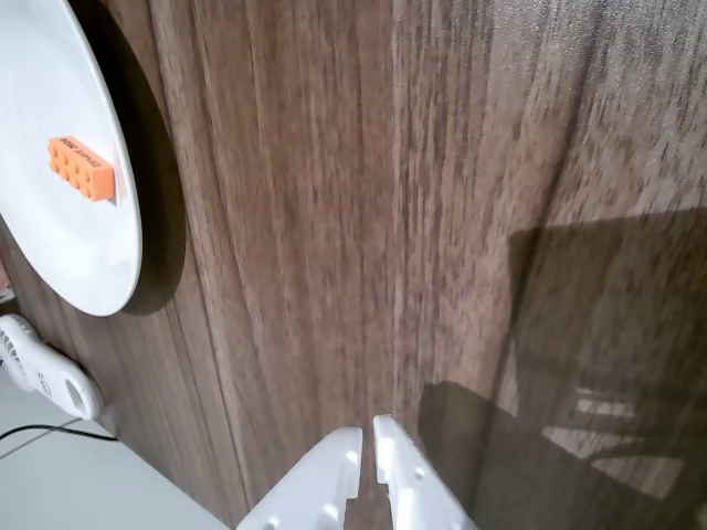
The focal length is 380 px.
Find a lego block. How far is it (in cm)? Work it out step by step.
Position in the image: (80, 166)
Edge pixels: (49, 141), (114, 194)
Size in pixels = √((114 - 49)² + (194 - 141)²) = 84 px
Real size ≈ 4.1 cm
Depth = focal length · real size / size in pixels = 380 · 4.1 / 84 = 18.5 cm
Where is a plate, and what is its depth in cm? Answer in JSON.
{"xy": [82, 243], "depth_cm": 25.1}
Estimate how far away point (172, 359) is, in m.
0.25
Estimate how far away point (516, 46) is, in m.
0.09
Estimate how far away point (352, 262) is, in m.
0.14
